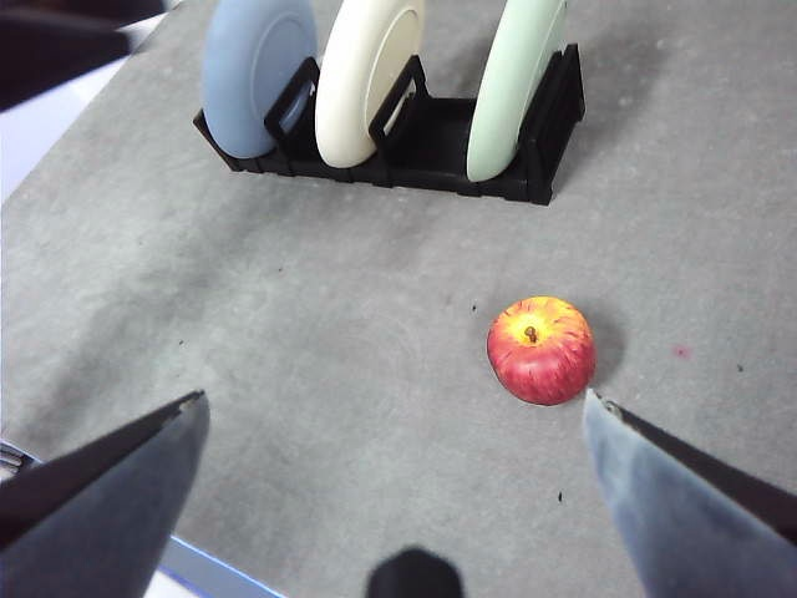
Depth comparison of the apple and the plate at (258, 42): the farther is the plate.
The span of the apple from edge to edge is 0.069 meters.
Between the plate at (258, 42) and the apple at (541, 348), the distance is 0.394 meters.
